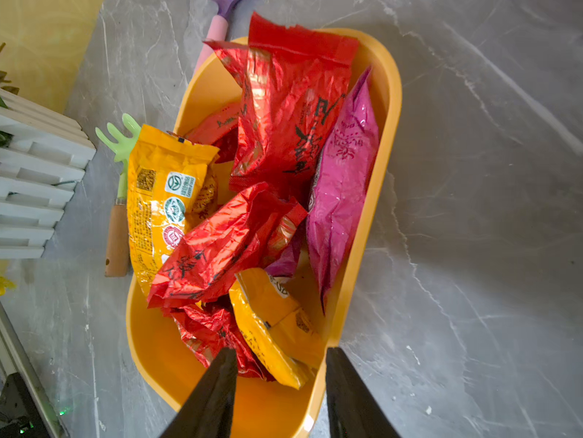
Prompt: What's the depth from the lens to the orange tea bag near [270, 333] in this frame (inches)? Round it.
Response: 5 in

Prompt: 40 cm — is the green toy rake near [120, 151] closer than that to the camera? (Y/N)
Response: Y

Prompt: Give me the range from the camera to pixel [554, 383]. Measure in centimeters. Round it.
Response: 14 cm

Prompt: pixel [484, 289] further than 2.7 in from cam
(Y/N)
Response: Y

